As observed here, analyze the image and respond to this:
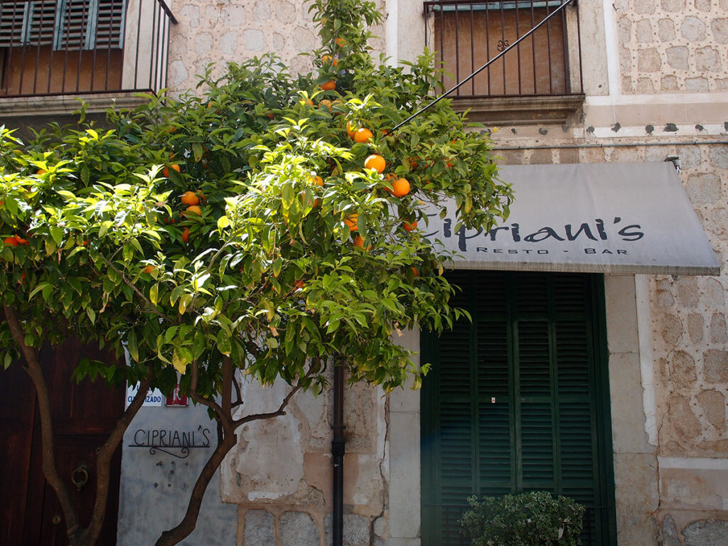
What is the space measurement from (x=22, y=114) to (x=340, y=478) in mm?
4509

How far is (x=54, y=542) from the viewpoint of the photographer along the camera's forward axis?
243 inches

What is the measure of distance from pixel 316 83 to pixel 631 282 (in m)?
3.28

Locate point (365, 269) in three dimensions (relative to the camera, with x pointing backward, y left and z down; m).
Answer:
(-3.55, -0.01, -0.02)

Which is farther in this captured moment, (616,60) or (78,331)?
(616,60)

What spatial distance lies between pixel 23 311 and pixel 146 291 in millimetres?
1035

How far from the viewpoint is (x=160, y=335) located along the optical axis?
9.98 ft

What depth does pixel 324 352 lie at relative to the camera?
3.35 m

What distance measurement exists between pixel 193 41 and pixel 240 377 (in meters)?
3.45

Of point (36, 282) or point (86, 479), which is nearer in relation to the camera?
point (36, 282)

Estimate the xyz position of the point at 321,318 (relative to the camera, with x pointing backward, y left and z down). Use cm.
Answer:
(-294, 19, 20)

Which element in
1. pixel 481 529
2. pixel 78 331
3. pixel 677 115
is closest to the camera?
pixel 78 331

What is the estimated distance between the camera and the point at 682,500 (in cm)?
549

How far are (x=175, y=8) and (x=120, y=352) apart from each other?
4.62 metres

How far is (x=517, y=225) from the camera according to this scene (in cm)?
552

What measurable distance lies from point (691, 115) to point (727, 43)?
2.67ft

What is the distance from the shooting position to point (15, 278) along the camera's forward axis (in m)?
3.36

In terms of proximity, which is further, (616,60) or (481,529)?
(616,60)

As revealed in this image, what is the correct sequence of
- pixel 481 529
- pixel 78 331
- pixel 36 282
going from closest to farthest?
pixel 36 282 < pixel 78 331 < pixel 481 529

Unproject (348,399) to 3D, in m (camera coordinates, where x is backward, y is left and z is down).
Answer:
(-5.92, 0.14, 1.12)

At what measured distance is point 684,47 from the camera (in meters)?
6.24

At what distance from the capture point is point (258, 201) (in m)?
3.02

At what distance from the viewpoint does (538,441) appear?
5.79 m
